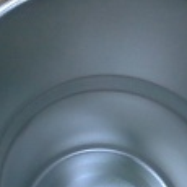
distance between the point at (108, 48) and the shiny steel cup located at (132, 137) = 3.4 cm
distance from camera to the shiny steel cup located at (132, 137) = 11.8 cm
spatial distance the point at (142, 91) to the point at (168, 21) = 2.4 cm
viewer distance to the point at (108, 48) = 10.0 cm
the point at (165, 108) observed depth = 10.9 cm
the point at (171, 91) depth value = 10.5 cm
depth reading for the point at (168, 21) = 9.4 cm
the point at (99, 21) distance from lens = 9.4 cm
